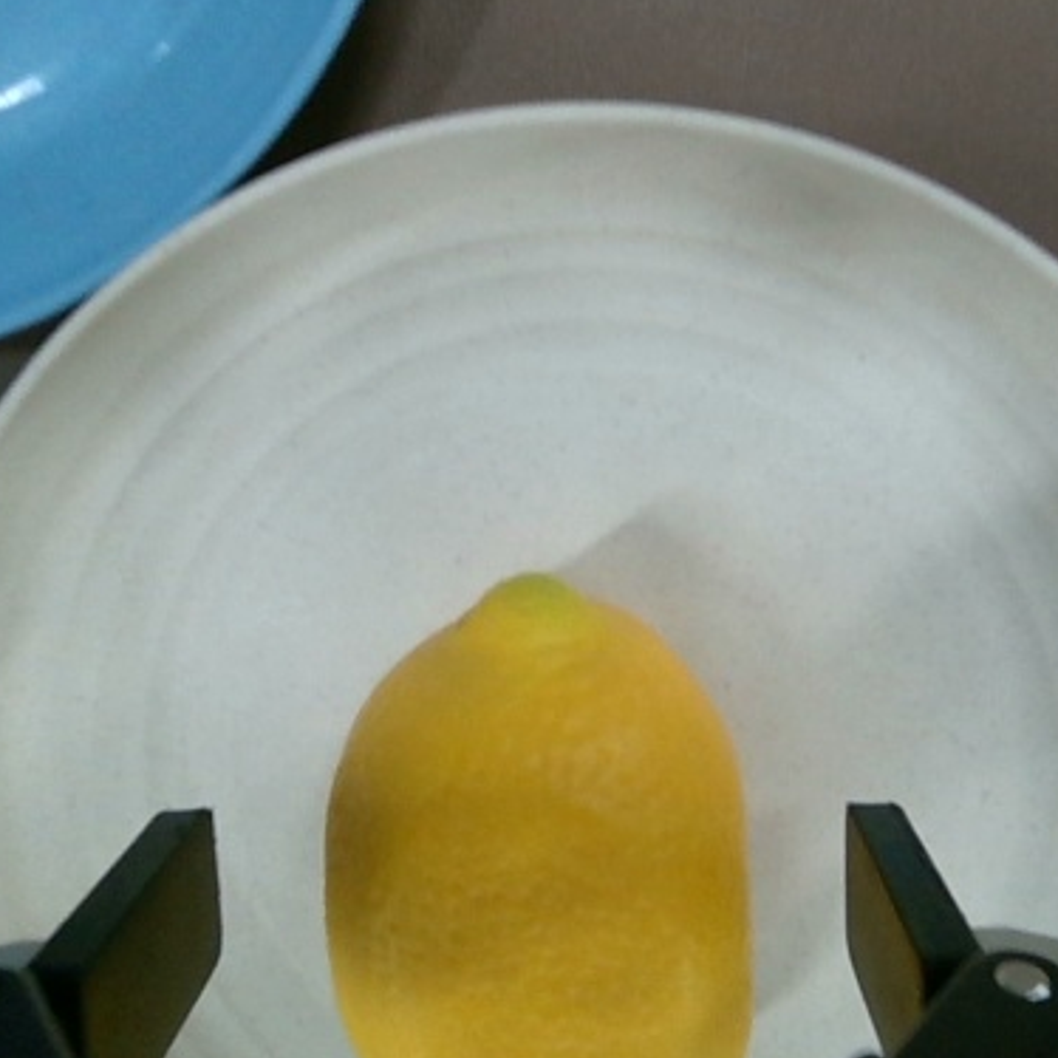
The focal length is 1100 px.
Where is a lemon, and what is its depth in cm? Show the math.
Location: (536, 821)
Endpoints: (326, 838), (745, 838)
Span in the image = 745 - 326 = 419 px
True span ≈ 6.0 cm
Depth = focal length × true span / span in the image = 1100 × 6.0 / 419 = 15.8 cm
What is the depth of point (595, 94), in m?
0.18
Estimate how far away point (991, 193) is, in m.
0.19
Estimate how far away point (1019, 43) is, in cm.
18.7
